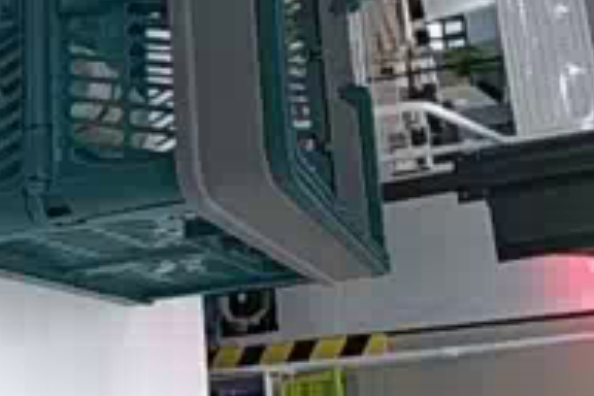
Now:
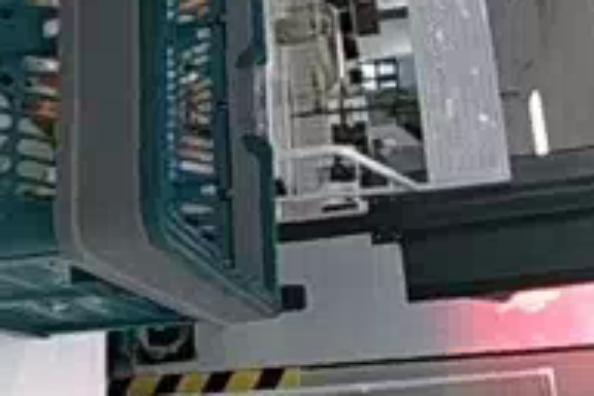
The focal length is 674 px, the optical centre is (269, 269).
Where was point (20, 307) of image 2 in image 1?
[125, 272]
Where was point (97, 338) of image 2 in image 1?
[196, 303]
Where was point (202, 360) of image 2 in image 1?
[284, 330]
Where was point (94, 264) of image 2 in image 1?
[215, 214]
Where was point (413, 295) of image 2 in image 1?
[504, 254]
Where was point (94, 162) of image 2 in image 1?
[213, 104]
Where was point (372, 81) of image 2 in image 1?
[439, 41]
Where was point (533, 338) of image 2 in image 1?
out of view
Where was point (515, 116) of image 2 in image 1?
out of view
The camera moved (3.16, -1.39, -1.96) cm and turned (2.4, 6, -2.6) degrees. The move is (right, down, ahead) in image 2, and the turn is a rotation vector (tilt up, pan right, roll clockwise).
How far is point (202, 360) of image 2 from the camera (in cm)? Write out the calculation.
Match in image 1: (284, 330)
Lens distortion: small
Corrected for the turn = (284, 330) rotated by (-2.4, -6, 2.6) degrees = (210, 358)
Disparity in x = 210 − 202 = 8 px, too small to triangulate
Depth ≈ 246.8 cm
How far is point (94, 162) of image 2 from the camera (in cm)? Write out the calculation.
Match in image 1: (213, 104)
Lens distortion: small
Corrected for the turn = (213, 104) rotated by (-2.4, -6, 2.6) degrees = (149, 128)
Disparity in x = 149 − 94 = 55 px
Pixels from centre = 149 − 269 = -120 px
Depth = (focal length × move right − pixels from centre × move ahead) / disparity = (674 × 3.16 − (-120) × (-1.96)) / 55 = (2129.84 − 235.2) / 55 = 1894.64 / 55 = 34.4 cm
